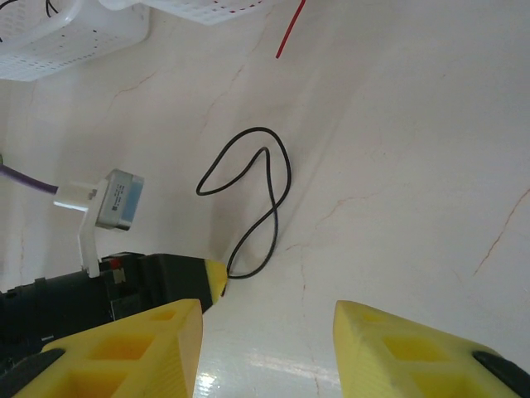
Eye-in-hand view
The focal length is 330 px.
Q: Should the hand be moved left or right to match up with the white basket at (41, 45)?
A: left
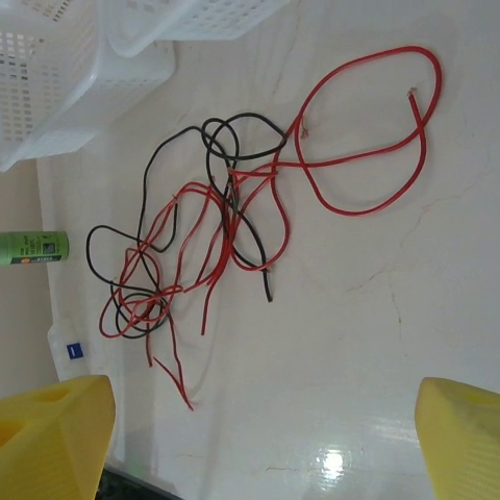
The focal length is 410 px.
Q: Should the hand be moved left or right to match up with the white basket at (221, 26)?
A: left
